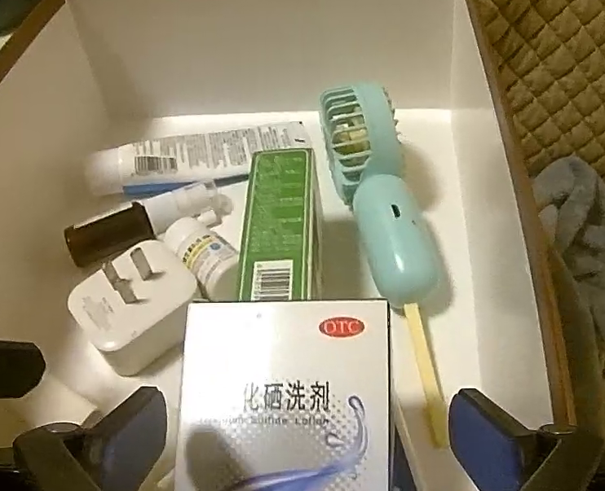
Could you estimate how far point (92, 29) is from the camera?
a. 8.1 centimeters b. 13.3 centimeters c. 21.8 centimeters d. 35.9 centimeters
d
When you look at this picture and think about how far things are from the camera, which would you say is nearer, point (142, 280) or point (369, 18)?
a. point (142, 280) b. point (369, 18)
a
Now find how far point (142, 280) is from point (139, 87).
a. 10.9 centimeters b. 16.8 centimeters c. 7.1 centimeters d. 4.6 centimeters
b
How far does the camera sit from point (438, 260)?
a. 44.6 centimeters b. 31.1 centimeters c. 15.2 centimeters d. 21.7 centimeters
b
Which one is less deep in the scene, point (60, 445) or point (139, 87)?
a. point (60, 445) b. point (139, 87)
a
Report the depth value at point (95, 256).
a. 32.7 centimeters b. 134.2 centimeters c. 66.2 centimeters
a
